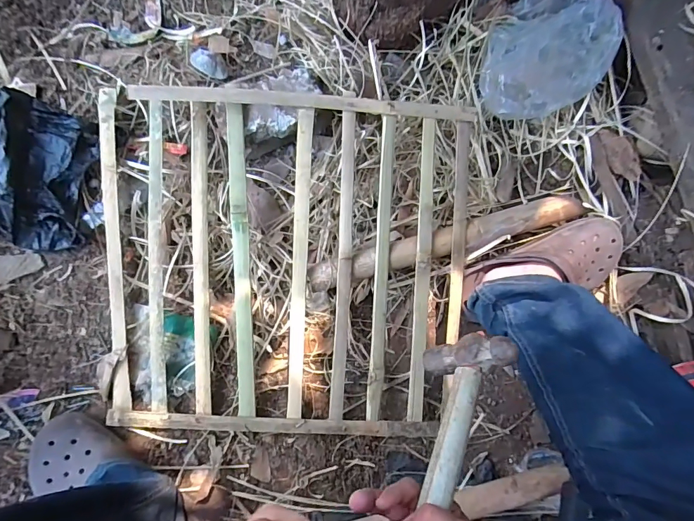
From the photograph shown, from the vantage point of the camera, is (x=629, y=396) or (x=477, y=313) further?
(x=477, y=313)

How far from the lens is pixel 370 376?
0.612 m

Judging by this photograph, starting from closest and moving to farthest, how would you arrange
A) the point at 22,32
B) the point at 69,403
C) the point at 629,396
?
the point at 629,396, the point at 69,403, the point at 22,32

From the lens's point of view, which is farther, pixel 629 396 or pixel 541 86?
pixel 541 86

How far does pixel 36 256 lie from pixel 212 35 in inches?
17.75

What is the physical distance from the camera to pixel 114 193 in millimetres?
622

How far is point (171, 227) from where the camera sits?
64.6 centimetres

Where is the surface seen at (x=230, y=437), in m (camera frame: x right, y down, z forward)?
(-0.173, 0.264, 0.608)

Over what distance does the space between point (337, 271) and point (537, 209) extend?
0.325 meters

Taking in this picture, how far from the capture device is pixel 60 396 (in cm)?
59.9

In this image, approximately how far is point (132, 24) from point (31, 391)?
603 mm

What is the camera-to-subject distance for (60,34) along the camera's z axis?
0.680 meters

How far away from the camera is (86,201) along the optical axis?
63.7cm

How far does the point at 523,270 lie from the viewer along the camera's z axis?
23.95 inches

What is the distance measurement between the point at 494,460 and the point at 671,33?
0.719 metres

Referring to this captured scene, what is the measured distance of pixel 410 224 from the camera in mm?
661

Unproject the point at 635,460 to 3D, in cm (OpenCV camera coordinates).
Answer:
(26.4, 18.3, 37.3)

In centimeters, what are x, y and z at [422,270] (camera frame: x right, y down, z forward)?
(11.4, 1.4, 61.3)

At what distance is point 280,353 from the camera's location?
2.078 ft

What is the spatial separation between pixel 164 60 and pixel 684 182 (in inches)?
32.87

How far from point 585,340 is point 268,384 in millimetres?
438

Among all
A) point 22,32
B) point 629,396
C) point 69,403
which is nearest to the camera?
point 629,396
